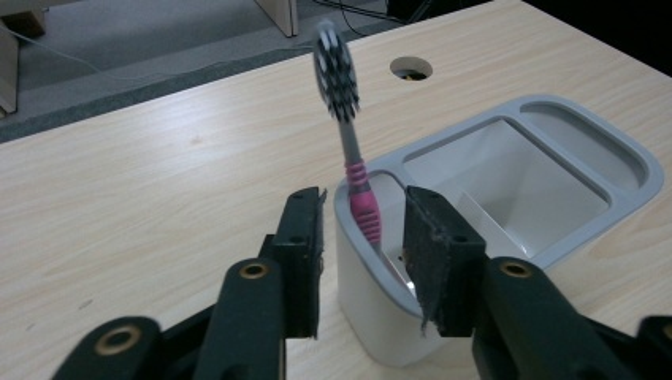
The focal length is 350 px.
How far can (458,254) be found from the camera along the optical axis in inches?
2.89

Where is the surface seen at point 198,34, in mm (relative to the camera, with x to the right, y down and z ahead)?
(-640, -730, 1595)

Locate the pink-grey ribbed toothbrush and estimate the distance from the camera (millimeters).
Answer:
[354,159], 134 millimeters

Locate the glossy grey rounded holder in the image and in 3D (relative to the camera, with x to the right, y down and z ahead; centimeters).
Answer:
(603, 206), at (12.1, 0.7, 15.4)

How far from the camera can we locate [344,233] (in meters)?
0.139

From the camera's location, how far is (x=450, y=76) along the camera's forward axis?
39.6cm

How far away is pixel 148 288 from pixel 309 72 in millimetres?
279

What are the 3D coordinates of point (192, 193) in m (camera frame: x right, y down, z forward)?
(-0.121, 0.003, 0.288)

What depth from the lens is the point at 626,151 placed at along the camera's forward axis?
17.0 centimetres

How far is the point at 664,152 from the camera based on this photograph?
32.9 cm

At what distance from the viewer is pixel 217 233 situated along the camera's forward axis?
10.49 inches

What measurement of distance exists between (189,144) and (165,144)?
2.2cm

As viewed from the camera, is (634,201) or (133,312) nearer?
(634,201)

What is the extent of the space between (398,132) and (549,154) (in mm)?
176

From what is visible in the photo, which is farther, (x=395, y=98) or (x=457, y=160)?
(x=395, y=98)

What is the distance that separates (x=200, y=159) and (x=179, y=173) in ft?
0.072

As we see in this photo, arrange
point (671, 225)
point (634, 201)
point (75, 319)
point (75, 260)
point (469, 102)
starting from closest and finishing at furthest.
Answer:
point (634, 201), point (75, 319), point (75, 260), point (671, 225), point (469, 102)

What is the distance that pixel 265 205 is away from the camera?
0.929 feet

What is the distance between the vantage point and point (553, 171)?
181 millimetres
